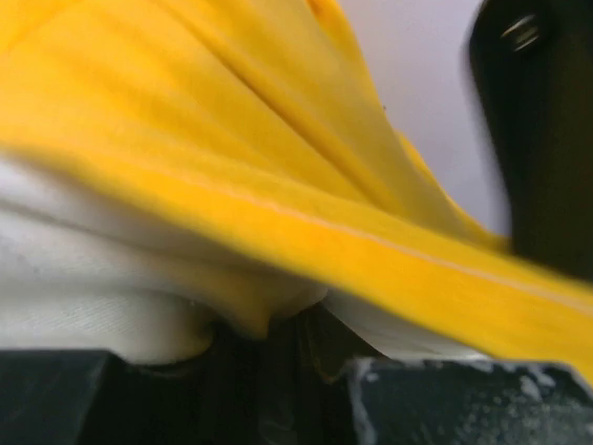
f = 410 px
- between the spot at (515, 77) and the spot at (220, 430) which is further from camera
- It's the spot at (515, 77).
- What's the distance from my viewpoint to the spot at (351, 375)?
- About 0.033 m from the camera.
- What's the camera depth reading for the spot at (166, 250)?
- 0.090 m.
- From this vantage point, how far off is the spot at (575, 102)?
- It's 0.072 m away.
- The spot at (533, 153) — depth?
- Roughly 0.078 m from the viewpoint.
